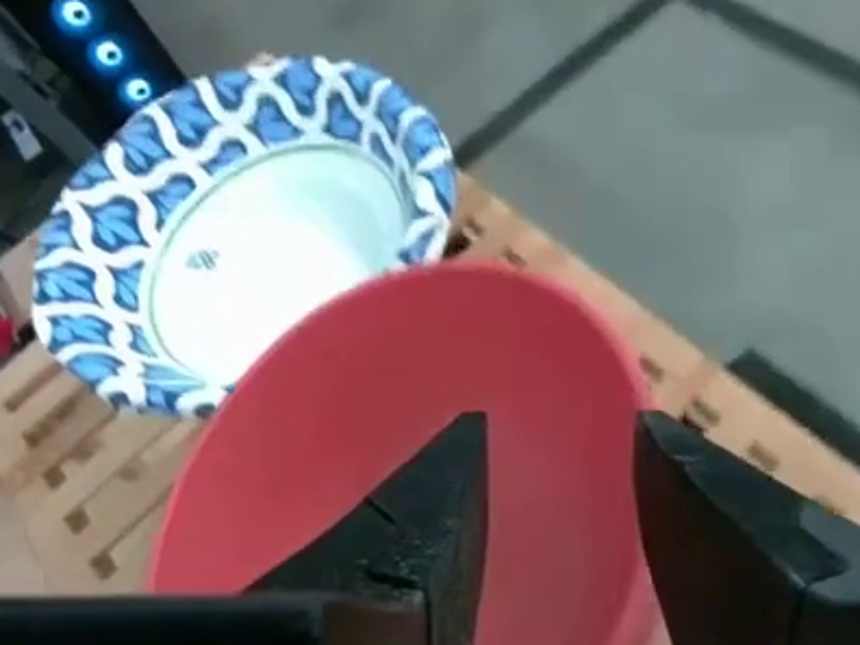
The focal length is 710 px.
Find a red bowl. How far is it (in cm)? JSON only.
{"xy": [452, 339], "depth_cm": 21.9}
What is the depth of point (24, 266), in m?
0.629
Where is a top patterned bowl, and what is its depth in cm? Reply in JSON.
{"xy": [263, 192], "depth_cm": 34.1}
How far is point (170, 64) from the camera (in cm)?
184.0
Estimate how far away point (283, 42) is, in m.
2.071
